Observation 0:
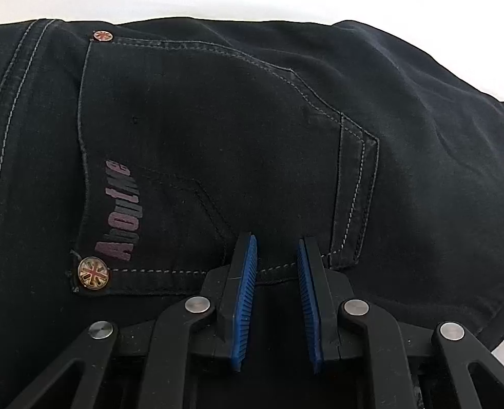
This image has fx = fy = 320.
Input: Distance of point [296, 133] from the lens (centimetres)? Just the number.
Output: 15.4
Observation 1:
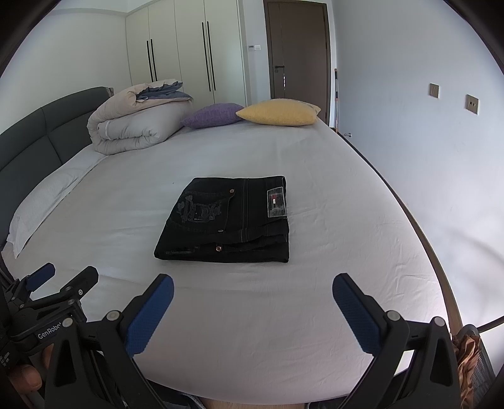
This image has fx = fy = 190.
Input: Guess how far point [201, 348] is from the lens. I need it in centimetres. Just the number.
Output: 22.8
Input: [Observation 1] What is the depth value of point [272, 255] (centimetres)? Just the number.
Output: 33.6
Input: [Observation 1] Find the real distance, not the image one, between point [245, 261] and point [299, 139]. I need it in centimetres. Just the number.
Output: 68.7
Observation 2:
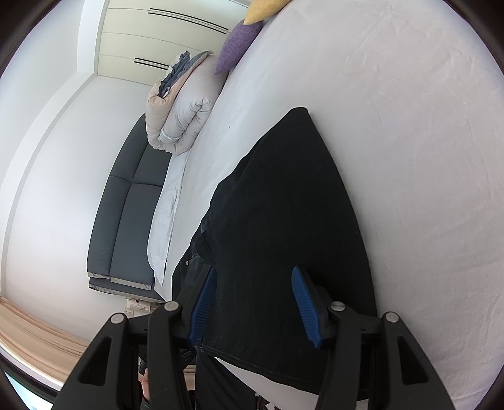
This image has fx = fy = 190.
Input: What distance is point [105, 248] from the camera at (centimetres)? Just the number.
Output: 136.4
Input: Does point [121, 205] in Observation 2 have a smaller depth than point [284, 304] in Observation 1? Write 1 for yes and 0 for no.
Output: 0
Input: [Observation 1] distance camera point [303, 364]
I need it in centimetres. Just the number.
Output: 19.7
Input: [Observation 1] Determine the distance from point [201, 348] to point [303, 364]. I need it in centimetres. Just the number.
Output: 14.4
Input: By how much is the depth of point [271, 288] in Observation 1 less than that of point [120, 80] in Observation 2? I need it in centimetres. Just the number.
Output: 182.5
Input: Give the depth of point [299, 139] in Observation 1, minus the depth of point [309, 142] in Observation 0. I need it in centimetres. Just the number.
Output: 66.1
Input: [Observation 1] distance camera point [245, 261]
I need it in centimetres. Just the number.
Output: 33.7
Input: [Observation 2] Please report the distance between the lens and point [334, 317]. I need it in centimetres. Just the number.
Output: 7.0
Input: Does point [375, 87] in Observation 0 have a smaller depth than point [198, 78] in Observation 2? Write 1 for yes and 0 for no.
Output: 1
